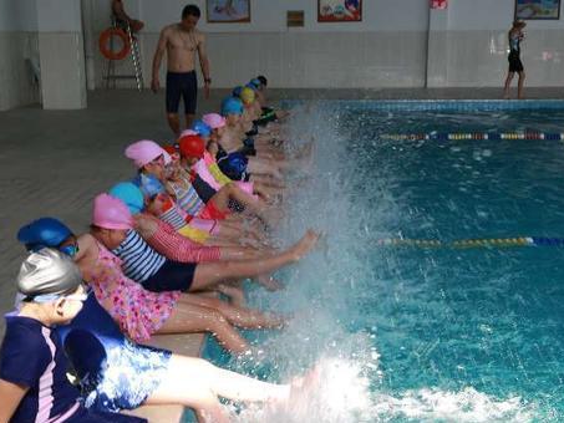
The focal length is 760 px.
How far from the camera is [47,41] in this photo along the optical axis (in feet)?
41.7

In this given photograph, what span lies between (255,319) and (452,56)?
14438mm

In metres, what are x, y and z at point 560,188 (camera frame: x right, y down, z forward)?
(2.76, -0.23, 7.55)

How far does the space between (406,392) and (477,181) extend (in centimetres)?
491

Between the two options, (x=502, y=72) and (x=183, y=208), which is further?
(x=502, y=72)

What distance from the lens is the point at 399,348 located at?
3.88 metres

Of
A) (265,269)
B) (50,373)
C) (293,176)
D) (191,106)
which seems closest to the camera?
(50,373)

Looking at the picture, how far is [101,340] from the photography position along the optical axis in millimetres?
2673

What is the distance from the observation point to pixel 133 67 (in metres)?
17.6

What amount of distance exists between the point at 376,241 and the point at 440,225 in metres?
0.82

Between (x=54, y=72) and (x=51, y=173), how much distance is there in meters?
6.19

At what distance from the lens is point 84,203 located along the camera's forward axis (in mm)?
5970

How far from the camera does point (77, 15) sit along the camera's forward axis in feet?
41.9

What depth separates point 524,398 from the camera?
3.36 meters

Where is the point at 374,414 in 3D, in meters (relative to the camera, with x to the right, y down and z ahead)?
(0.39, 0.86, 3.23)

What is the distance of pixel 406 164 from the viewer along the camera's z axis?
29.2 ft

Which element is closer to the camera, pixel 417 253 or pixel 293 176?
pixel 417 253

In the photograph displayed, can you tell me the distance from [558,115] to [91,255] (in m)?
12.0

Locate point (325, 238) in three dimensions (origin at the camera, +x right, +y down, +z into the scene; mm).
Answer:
(299, 184, 5228)

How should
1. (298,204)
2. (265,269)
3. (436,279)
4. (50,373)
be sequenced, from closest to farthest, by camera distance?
(50,373), (265,269), (436,279), (298,204)

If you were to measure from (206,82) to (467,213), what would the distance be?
4663 mm

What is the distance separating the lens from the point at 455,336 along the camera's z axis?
13.1 ft

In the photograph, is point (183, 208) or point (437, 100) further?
point (437, 100)
